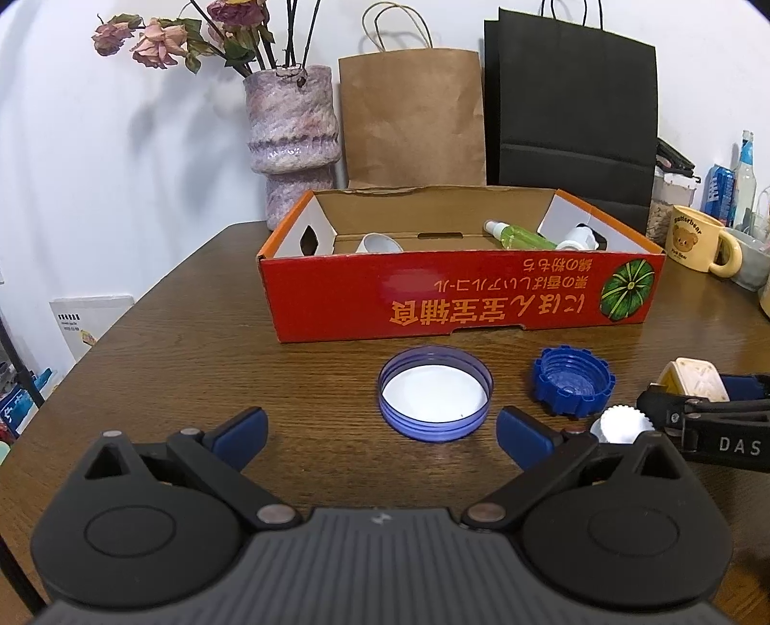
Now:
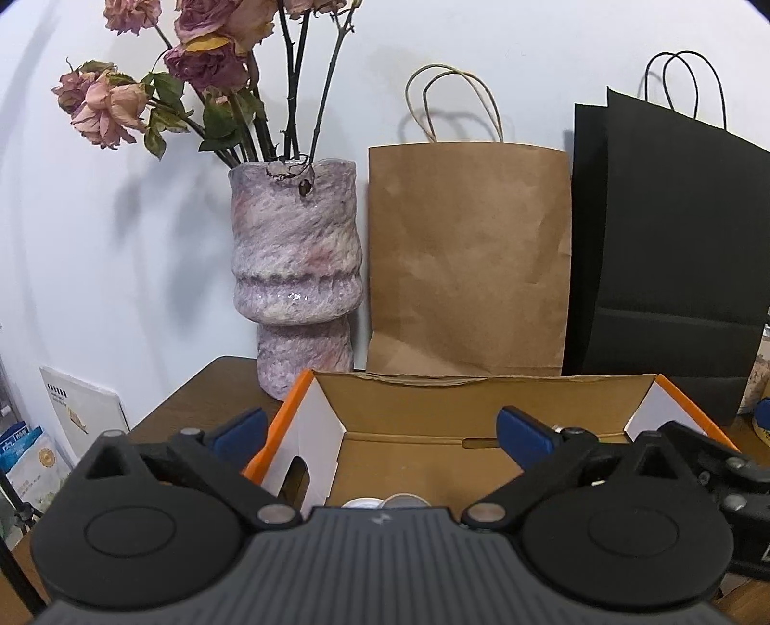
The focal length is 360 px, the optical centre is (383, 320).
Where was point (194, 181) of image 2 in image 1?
[204, 97]
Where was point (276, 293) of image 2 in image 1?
[284, 150]
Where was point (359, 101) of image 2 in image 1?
[329, 29]
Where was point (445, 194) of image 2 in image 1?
[393, 83]
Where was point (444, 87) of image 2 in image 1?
[389, 16]
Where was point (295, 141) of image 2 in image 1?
[292, 55]
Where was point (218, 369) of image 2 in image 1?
[233, 230]
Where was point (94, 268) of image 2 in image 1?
[110, 185]
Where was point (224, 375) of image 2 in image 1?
[239, 231]
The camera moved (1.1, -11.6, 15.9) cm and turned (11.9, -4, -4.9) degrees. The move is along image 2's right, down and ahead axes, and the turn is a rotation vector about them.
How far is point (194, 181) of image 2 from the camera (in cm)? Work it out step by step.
Match in image 1: (204, 97)
Lens distortion: too large to triangulate
Depth ~ 41.8 cm
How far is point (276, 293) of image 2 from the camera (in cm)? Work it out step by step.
Match in image 1: (284, 150)
Lens distortion: too large to triangulate
Depth ~ 30.6 cm
